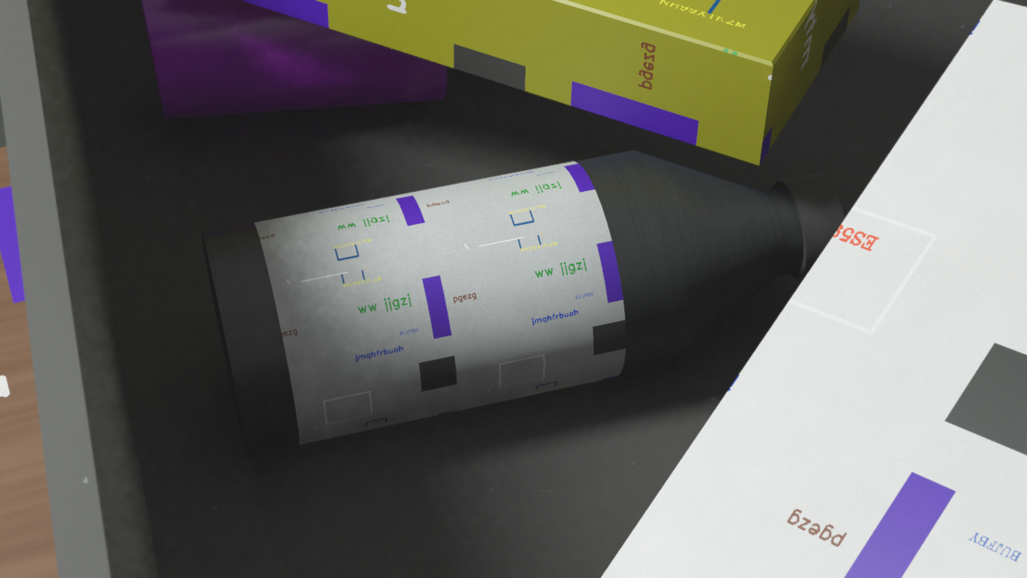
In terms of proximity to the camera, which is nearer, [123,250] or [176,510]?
[176,510]

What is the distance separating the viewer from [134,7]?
716 millimetres

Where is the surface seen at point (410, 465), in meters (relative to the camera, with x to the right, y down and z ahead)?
(-0.030, 0.051, 0.549)

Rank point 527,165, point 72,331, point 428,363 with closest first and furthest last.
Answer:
point 72,331, point 428,363, point 527,165

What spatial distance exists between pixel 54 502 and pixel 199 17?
31.8 centimetres

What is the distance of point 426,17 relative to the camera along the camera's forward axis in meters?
0.559

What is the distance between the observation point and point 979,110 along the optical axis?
1.630ft

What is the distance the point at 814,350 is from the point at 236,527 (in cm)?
17.2

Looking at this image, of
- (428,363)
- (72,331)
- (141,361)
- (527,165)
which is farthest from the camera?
(527,165)

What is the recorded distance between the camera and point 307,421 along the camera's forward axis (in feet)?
1.719

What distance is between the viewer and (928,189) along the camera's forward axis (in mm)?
490

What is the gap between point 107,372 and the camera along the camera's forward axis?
45.8 centimetres

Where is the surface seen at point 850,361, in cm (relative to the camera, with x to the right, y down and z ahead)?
(8.4, 1.8, 47.1)

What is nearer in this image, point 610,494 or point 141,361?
point 610,494

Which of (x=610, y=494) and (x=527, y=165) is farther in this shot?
(x=527, y=165)

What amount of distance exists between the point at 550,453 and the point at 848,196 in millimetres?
150

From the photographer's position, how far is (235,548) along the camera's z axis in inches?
20.79

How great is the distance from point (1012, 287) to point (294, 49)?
0.262m

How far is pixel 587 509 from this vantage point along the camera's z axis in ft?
1.757

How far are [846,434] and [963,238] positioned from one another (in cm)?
6.0

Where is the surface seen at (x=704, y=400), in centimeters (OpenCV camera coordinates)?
(5.7, 3.3, 56.5)

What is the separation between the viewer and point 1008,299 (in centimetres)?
46.1

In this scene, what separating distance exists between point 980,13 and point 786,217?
0.190 meters
